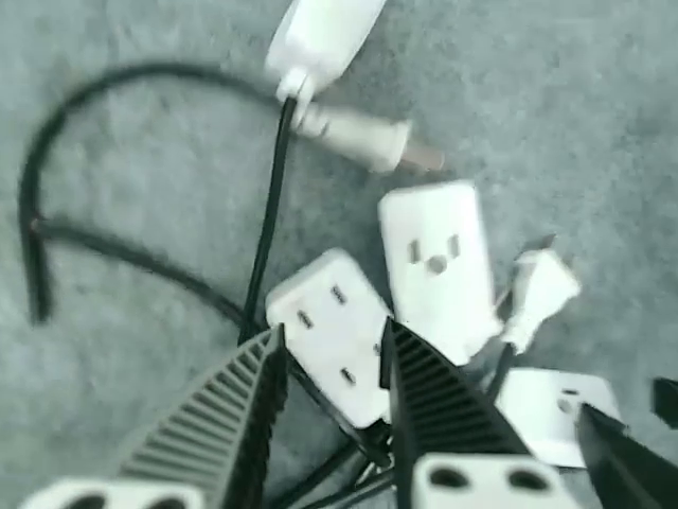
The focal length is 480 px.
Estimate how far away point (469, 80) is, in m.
0.184
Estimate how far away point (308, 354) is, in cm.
14.1
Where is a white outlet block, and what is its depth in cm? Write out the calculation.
Location: (431, 223)
Endpoints: (390, 284), (489, 266)
Apparent size = sqrt((489 - 390)**2 + (284 - 266)**2) = 101 px
Actual size ~ 3.4 cm
Depth = focal length * actual size / apparent size = 480 * 3.4 / 101 = 16.2 cm
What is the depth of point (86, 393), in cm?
13.7
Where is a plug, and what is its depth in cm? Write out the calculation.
Location: (333, 313)
Endpoints: (305, 369), (388, 312)
Apparent size = sqrt((388 - 305)**2 + (369 - 312)**2) = 101 px
Actual size ~ 3.0 cm
Depth = focal length * actual size / apparent size = 480 * 3.0 / 101 = 14.3 cm
